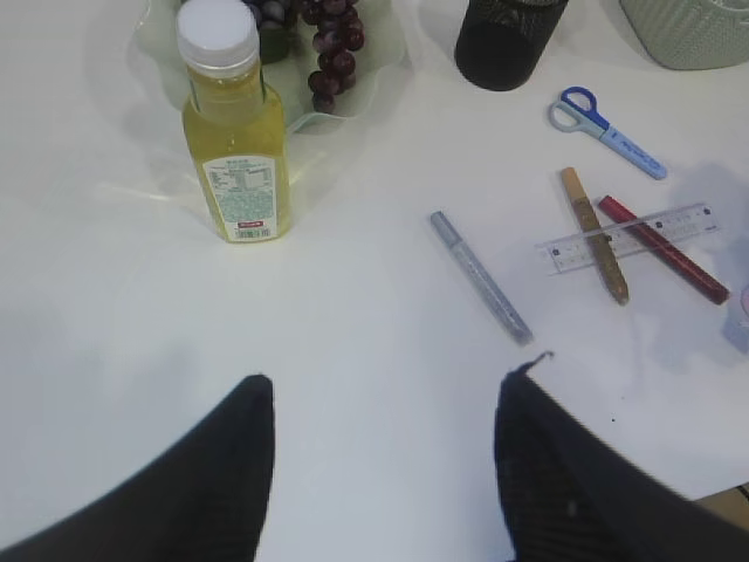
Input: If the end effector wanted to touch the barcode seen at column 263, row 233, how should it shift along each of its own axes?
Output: The fingertips will meet the barcode seen at column 263, row 233 after a gripper-frame move of 9.0cm left, 6.6cm down and 32.0cm forward.
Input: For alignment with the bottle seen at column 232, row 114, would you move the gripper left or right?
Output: Relative to the gripper, the bottle seen at column 232, row 114 is on the left.
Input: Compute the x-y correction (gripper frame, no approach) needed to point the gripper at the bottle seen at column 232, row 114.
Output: In gripper coordinates, pointing the fingers straight at the bottle seen at column 232, row 114 calls for a shift of 8.3cm left and 3.4cm up.
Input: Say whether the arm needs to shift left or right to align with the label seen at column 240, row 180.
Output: Measured against the claw, the label seen at column 240, row 180 lies left.
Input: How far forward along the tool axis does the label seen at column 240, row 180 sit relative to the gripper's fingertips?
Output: Looking down the gripper's axis, the fingertips are behind the label seen at column 240, row 180 by 25.7cm.
